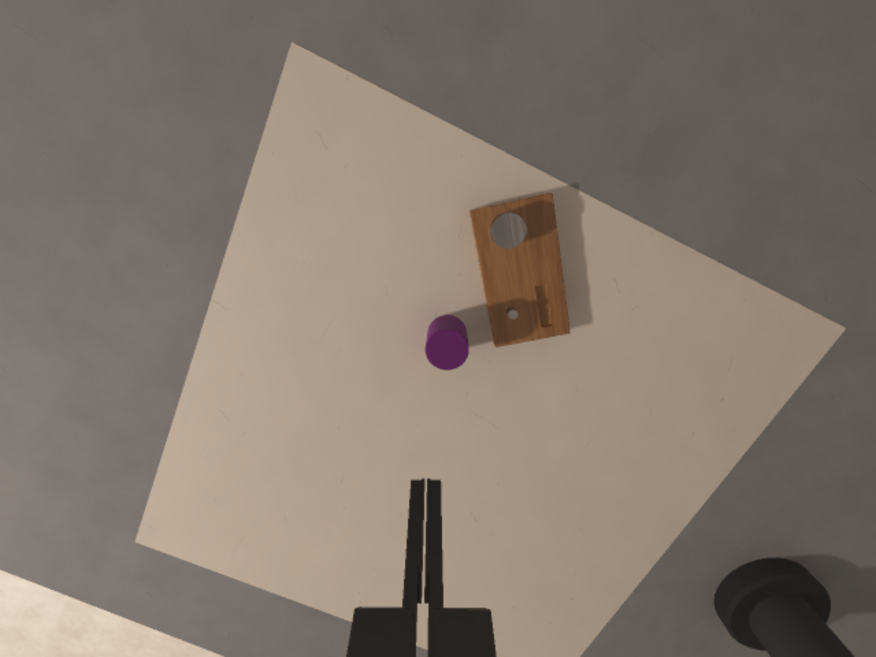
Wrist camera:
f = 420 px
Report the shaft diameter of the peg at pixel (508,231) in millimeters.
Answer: 23
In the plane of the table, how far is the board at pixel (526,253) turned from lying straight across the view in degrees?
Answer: 78
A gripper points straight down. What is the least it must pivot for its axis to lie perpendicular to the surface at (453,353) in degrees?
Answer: 0
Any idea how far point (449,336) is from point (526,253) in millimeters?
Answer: 79
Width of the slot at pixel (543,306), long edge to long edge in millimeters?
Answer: 8
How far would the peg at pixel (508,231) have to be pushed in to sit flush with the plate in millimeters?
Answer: 12
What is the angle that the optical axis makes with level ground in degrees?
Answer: 73
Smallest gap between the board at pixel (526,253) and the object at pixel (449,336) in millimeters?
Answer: 18
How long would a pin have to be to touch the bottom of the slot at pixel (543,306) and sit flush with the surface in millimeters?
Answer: 3
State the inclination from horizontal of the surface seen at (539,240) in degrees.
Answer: 0
